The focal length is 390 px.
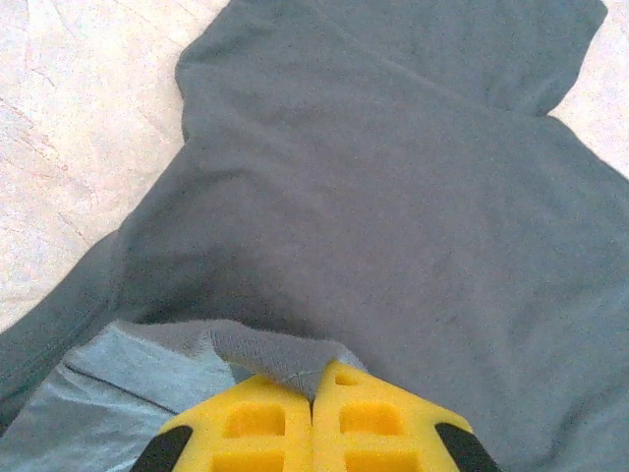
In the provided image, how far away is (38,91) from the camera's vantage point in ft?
0.737

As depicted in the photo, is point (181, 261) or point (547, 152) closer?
point (181, 261)

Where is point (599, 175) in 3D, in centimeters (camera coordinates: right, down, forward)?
(22.9, -4.9, 30.1)

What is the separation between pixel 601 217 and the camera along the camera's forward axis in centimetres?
30.1

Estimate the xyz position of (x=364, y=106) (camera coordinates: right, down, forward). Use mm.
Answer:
(38, -89, 263)

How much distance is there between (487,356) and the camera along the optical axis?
0.281 metres

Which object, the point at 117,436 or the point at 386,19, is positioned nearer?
the point at 117,436

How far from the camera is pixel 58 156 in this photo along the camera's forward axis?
0.743 ft

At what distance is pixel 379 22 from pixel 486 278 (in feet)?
0.647

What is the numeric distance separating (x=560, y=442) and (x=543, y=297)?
0.368ft

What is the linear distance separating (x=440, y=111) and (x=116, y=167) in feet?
0.722

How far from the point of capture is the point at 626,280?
0.305m

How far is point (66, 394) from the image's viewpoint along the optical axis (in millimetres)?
200

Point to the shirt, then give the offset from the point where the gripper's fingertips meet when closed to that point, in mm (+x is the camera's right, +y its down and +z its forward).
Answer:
(286, 359), offset (-6, -9, -10)

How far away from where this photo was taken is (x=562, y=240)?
29.4 cm

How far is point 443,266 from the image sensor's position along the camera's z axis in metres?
0.274

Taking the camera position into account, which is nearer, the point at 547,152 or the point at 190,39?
the point at 190,39

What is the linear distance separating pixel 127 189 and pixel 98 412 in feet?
0.414
